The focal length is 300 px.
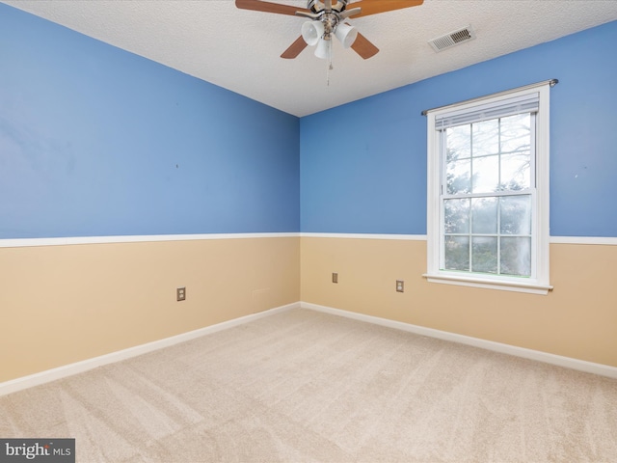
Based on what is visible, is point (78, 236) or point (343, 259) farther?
point (343, 259)

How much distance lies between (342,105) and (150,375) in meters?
3.39

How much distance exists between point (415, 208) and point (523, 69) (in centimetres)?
146

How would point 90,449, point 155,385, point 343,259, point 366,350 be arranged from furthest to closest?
point 343,259 → point 366,350 → point 155,385 → point 90,449

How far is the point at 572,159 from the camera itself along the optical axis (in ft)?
7.72

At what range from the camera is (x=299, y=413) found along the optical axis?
5.82 ft

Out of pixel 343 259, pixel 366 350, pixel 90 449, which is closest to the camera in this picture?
pixel 90 449

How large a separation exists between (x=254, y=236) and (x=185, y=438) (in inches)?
88.5

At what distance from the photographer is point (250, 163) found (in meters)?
3.53

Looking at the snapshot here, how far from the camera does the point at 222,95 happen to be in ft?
10.6

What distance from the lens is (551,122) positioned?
2420mm

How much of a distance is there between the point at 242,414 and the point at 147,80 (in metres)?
2.77

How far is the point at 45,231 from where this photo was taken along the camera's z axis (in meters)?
2.15

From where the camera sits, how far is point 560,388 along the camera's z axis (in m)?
2.05

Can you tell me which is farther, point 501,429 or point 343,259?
point 343,259

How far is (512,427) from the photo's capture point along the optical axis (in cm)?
165

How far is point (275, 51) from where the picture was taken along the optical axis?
254 cm

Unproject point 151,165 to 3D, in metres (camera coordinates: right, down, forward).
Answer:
(-1.41, -0.59, 2.70)

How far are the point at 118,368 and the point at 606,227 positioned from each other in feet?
12.6

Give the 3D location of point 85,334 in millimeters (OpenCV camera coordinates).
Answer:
(-1728, 795, 2328)

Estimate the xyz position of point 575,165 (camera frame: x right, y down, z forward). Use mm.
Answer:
(2074, -514, 2340)

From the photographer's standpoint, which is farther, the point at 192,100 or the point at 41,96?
the point at 192,100

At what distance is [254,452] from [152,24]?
2.84 m
